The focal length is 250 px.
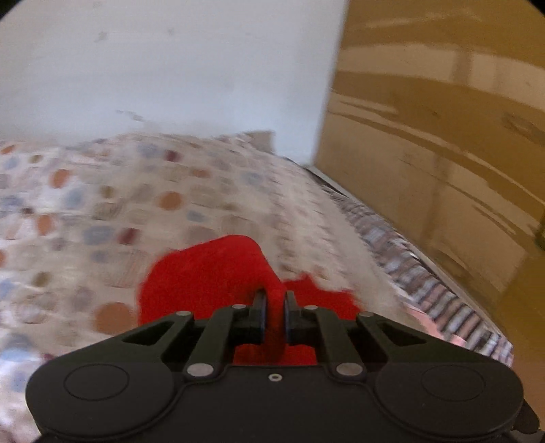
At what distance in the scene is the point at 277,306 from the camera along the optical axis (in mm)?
136

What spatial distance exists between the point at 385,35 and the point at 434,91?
0.455 metres

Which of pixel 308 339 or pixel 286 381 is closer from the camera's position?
pixel 286 381

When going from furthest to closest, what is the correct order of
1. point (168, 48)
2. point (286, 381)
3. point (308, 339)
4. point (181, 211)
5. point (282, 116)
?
point (282, 116), point (168, 48), point (181, 211), point (308, 339), point (286, 381)

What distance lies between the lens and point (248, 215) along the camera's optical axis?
56.5 cm

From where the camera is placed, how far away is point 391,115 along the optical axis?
0.929m

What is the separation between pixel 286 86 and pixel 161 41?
76.7cm

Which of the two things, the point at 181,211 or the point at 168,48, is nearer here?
the point at 181,211

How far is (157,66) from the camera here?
1.031m

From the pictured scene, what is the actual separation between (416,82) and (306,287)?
0.943m

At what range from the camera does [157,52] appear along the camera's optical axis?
98.5 centimetres

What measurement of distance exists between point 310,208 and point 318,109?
3.548ft

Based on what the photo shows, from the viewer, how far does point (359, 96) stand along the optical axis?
110.9cm

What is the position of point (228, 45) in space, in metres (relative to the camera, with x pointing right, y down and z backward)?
(-0.260, -1.036, -1.084)

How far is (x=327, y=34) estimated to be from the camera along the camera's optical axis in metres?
1.171

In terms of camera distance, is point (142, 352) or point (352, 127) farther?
point (352, 127)

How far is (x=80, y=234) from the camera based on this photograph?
1.284 ft

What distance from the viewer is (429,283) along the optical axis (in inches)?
20.44

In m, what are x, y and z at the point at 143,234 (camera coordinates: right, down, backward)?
(-0.245, -0.002, -0.429)

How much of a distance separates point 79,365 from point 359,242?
622 millimetres

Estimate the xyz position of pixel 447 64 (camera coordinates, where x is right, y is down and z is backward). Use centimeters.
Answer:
(61.6, -61.7, -60.0)

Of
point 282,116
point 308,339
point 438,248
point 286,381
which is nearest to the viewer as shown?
point 286,381

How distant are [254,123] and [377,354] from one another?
4.868 feet
